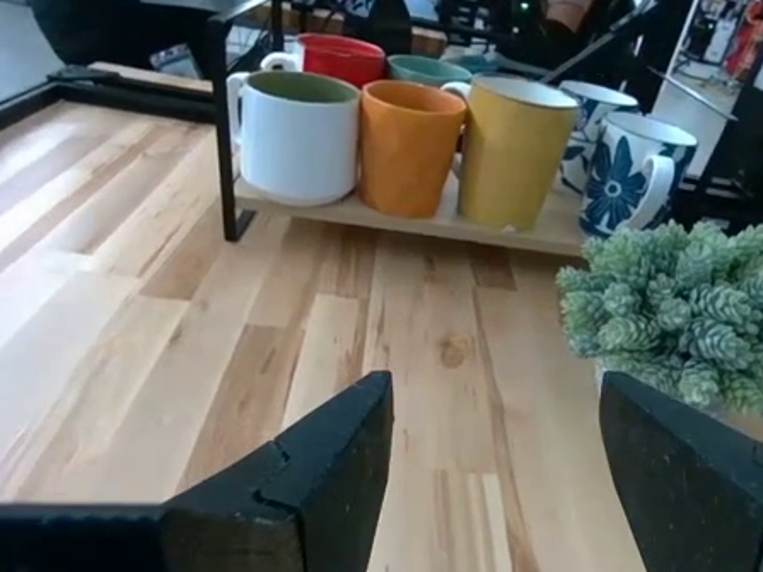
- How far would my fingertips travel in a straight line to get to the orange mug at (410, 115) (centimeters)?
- 36.7 cm.
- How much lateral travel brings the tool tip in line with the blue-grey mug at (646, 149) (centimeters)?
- 14.8 cm right.
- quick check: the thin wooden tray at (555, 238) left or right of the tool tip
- Right.
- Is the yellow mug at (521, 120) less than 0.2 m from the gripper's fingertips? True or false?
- False.
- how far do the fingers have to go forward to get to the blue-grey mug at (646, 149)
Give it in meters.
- 0.378 m.
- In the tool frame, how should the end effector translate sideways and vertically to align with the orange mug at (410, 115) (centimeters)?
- 4.6 cm left / 4.5 cm up.
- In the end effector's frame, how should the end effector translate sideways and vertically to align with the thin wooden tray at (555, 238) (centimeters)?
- 8.4 cm right / 6.6 cm down.
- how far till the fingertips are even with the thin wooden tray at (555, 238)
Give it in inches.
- 16.2 in.
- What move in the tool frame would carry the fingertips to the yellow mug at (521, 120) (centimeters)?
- 4.2 cm right / 4.1 cm up / 36.8 cm forward.
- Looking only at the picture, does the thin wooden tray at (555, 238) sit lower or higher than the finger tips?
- Higher.
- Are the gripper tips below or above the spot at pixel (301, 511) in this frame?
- Above.
